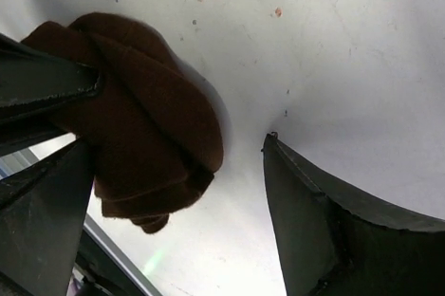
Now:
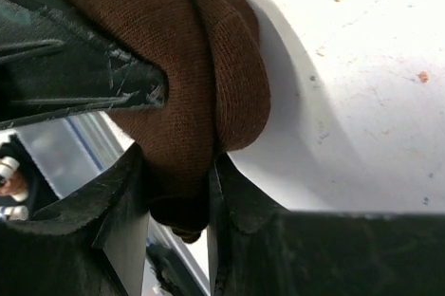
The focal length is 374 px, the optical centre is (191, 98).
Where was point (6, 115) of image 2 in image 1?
moved
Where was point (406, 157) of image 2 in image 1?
[270, 80]
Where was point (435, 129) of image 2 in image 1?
[288, 54]
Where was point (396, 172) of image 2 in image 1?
[263, 94]
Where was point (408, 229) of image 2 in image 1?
on the gripper
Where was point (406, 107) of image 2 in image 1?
[268, 38]
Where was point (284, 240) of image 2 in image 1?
on the gripper
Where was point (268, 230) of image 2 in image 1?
on the gripper
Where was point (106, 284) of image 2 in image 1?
on the gripper
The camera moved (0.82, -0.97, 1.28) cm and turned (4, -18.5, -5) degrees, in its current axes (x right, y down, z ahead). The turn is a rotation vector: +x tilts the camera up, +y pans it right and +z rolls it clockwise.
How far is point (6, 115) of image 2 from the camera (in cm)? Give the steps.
Same point in image 1: it moved, so can't triangulate
Depth ≈ 13.0 cm
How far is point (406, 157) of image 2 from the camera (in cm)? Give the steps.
Same point in image 1: (270, 80)
Lens distortion: small
Corrected for the turn = (270, 80) rotated by (-4, 18.5, 5) degrees = (411, 119)
Shift in y = 119 - 157 = -38 px
Pixels from centre = 119 - 98 = 21 px
Depth = (focal length × move down - pixels from centre × move ahead) / shift = (374 × (-0.97) - 21 × 1.28) / (-38) = (-362.78 - 26.88) / (-38) = -389.66 / (-38) = 10.3 cm
